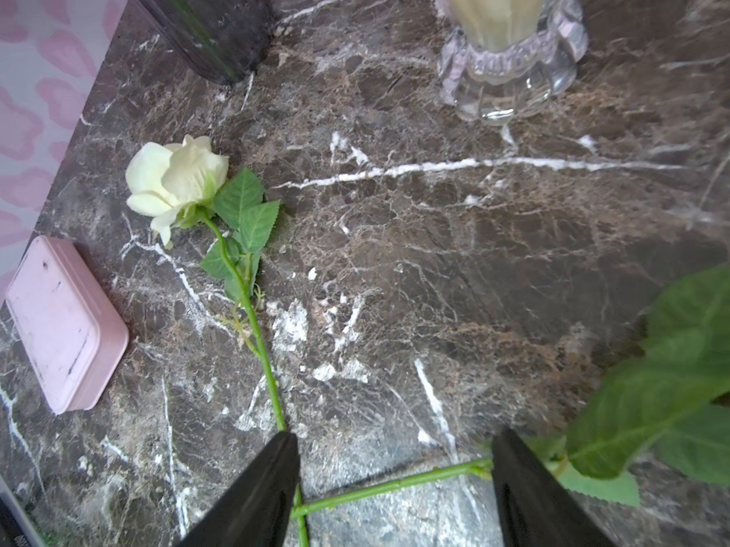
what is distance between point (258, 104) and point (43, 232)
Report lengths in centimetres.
About 37.5 centimetres
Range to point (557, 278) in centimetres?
About 16.6 centimetres
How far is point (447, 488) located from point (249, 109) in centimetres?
About 34.2 centimetres
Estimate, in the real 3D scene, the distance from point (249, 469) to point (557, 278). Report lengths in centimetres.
About 16.9 centimetres
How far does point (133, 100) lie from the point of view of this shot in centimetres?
About 41.9 centimetres
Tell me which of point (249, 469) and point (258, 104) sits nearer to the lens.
Point (249, 469)
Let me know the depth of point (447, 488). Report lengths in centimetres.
About 17.1 centimetres
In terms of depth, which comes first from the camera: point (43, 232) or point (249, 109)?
Point (249, 109)
